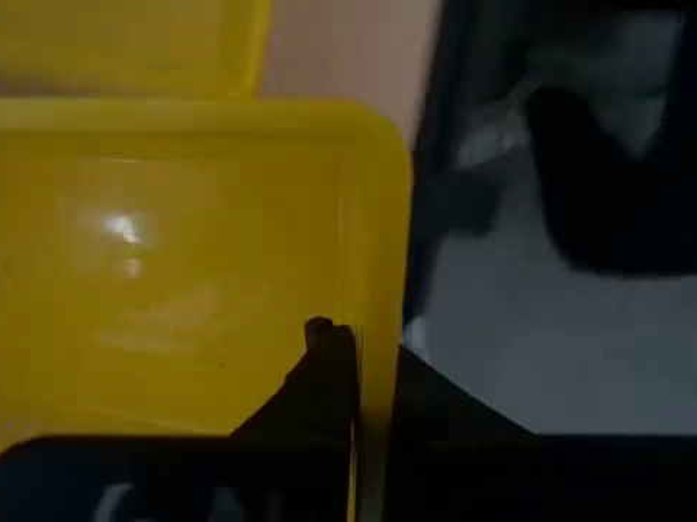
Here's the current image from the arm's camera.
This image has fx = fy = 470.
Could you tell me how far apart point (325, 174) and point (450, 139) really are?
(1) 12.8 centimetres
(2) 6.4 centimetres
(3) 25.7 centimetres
2
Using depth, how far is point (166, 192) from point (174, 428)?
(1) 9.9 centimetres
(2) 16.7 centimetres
1
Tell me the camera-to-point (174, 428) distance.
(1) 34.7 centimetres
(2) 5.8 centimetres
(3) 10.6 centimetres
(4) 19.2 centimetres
4
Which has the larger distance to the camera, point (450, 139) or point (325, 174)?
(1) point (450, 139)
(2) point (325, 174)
1
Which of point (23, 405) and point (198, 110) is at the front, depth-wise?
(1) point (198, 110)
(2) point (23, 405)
1
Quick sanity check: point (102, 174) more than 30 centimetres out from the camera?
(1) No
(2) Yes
1
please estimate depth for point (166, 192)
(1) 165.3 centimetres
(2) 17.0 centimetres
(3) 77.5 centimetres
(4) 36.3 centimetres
2
